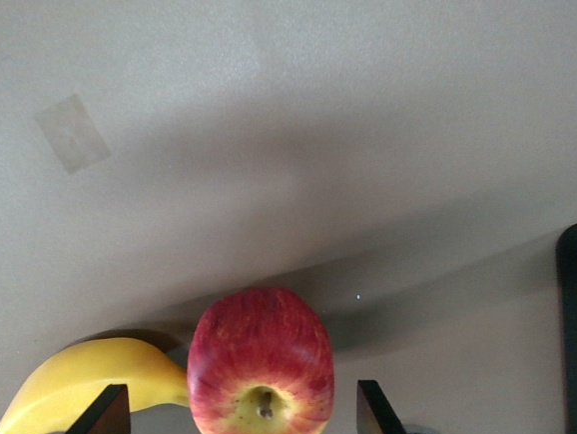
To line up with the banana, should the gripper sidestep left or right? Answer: left
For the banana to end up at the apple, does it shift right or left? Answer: right
